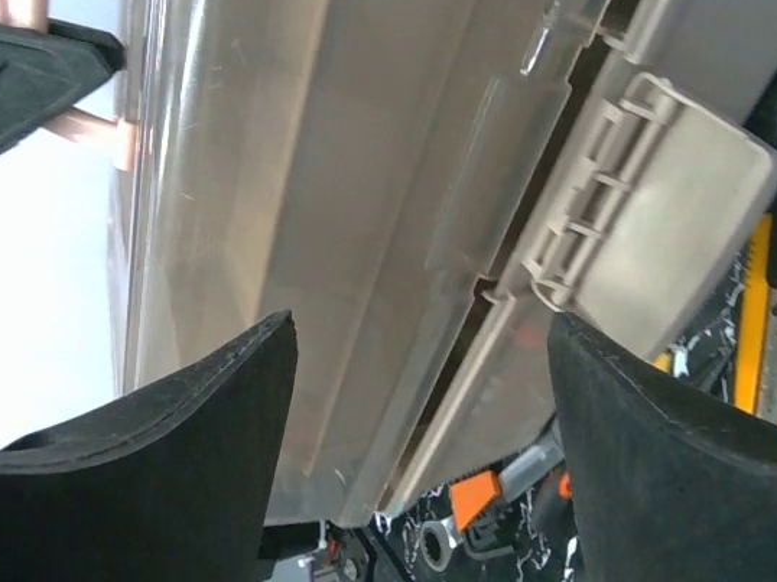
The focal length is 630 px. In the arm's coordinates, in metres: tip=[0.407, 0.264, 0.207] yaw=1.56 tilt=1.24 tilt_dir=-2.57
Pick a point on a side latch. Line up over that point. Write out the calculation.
Side latch: pixel (653, 214)
Where the gripper would land: (649, 300)
Error right in the picture ≈ 0.002 m
Error up in the picture ≈ 0.028 m
Picture right, in the arm's axes = (cos(yaw), sin(yaw)) = (cos(1.56), sin(1.56)) = (0.011, 1.000)
Picture up, in the arm's axes = (-sin(yaw), cos(yaw)) = (-1.000, 0.011)
Move = error right × picture right + error up × picture up = 0.002 × (0.011, 1.000) + 0.028 × (-1.000, 0.011) = (-0.028, 0.002) m
Goal = tip + move = (0.407, 0.264) + (-0.028, 0.002) = (0.379, 0.266) m
Distance to move = √((-0.028)² + 0.002²) = 0.028 m
Lined up before moving (within 0.02 m)? 0.028 ≥ 0.02, so no
